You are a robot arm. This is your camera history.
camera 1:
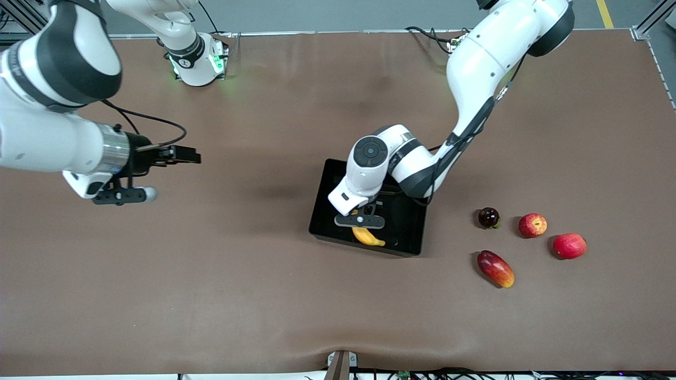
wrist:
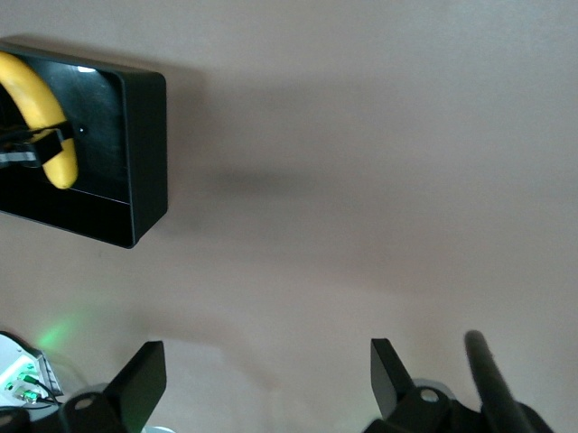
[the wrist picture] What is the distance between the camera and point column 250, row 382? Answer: 28.0 inches
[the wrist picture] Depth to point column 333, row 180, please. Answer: 19.2 inches
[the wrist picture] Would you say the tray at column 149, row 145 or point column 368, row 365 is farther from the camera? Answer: Point column 368, row 365
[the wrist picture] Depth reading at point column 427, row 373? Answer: 23.2 inches
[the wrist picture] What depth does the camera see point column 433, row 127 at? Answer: 16.8 inches
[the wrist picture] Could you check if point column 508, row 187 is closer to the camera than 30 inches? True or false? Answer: True
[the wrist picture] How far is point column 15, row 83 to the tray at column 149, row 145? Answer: 7.2 inches
